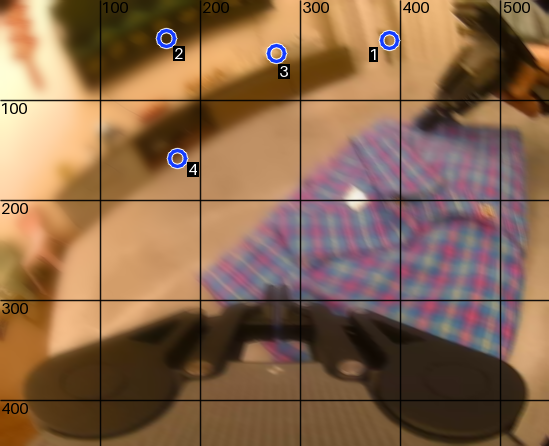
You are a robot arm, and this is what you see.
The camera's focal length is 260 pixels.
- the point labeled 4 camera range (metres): 1.38
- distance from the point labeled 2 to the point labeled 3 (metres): 0.77
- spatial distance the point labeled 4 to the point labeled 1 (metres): 1.84
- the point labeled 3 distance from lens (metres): 1.49
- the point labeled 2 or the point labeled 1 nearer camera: point labeled 2
